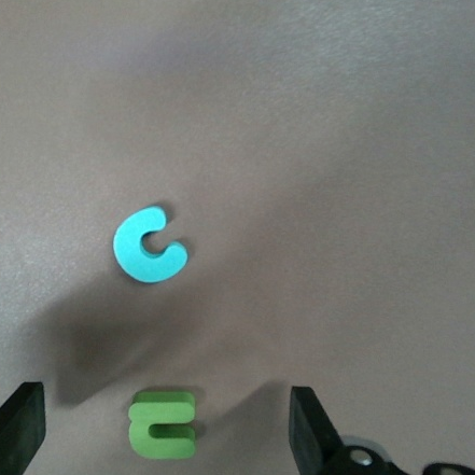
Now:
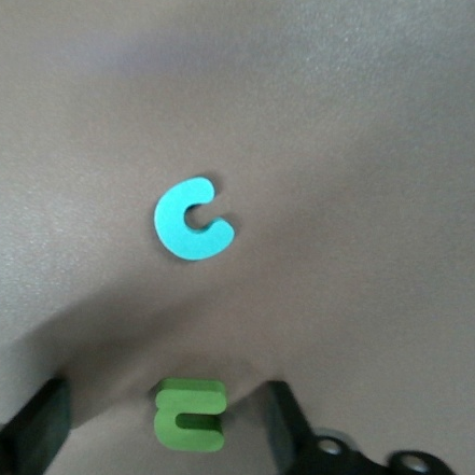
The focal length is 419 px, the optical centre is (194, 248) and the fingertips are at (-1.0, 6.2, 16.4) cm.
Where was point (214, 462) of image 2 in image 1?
[190, 468]
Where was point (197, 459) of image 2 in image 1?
[173, 466]
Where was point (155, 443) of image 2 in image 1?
[132, 451]
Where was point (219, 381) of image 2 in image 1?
[188, 392]
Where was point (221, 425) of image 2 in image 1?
[194, 434]
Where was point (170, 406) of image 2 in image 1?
[142, 418]
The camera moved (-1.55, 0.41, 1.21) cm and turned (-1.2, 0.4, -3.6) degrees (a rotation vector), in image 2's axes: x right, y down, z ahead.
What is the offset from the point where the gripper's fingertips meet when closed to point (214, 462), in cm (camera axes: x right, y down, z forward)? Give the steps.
Same point in image 1: (190, 468)
Lens distortion: small
With the camera's turn undone = (190, 468) rotated by (1.2, -0.4, 3.6) degrees = (174, 456)
Shift in x = 174 - 214 = -40 px
Pixels from centre = 174 - 194 = -20 px
Depth = (focal length * move right - pixels from centre * move ahead) / shift = (419 * (-1.55) - (-20) * 1.21) / (-40) = (-649.45 - (-24.2)) / (-40) = -625.25 / (-40) = 15.6 cm
Right of the camera = (x - centre x) * depth / focal length = (214 - 194) * 15.6 / 419 = 0.7 cm
Down from the camera = (y - centre y) * depth / focal length = (462 - 248) * 15.6 / 419 = 8.0 cm
From the fingertips = (right, down, depth) - fingertips = (0.7, 8.0, 15.6) - (-1.0, 6.2, 16.4) = (1.7, 1.8, -0.8) cm
Is that point where the fingertips would close? maybe
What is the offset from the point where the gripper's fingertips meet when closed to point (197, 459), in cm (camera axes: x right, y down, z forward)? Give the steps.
Same point in image 1: (173, 466)
Lens distortion: small
With the camera's turn undone = (173, 466) rotated by (1.2, -0.4, 3.6) degrees = (157, 453)
Shift in x = 157 - 197 = -40 px
Pixels from centre = 157 - 194 = -37 px
Depth = (focal length * move right - pixels from centre * move ahead) / shift = (419 * (-1.55) - (-37) * 1.21) / (-40) = (-649.45 - (-44.77)) / (-40) = -604.68 / (-40) = 15.1 cm
Right of the camera = (x - centre x) * depth / focal length = (197 - 194) * 15.1 / 419 = 0.1 cm
Down from the camera = (y - centre y) * depth / focal length = (459 - 248) * 15.1 / 419 = 7.6 cm
From the fingertips = (right, down, depth) - fingertips = (0.1, 7.6, 15.1) - (-1.0, 6.2, 16.4) = (1.1, 1.4, -1.3) cm
Is that point where the fingertips would close? maybe
